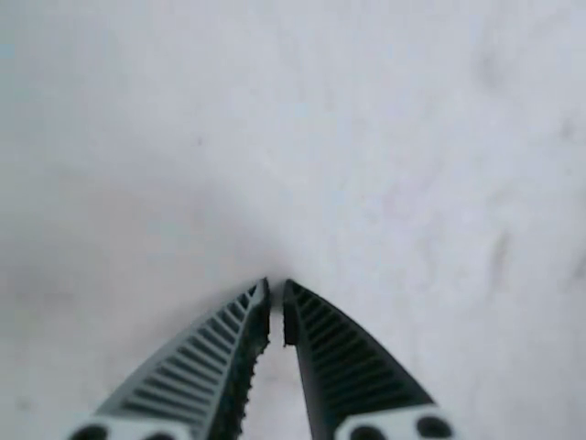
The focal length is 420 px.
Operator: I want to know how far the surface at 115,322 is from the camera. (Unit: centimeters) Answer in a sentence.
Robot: Measured from the camera, the surface at 115,322 is 13cm away.
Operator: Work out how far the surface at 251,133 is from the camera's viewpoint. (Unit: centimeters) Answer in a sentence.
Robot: From where the picture was taken, the surface at 251,133 is about 12cm away.
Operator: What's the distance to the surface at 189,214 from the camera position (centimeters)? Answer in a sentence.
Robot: The surface at 189,214 is at a depth of 13cm.
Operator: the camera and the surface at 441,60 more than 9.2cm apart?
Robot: Yes.
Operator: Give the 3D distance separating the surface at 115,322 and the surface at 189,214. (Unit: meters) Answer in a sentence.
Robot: Taking depth into account, the surface at 115,322 and the surface at 189,214 are 0.04m apart.
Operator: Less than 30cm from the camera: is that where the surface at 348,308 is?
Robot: Yes.
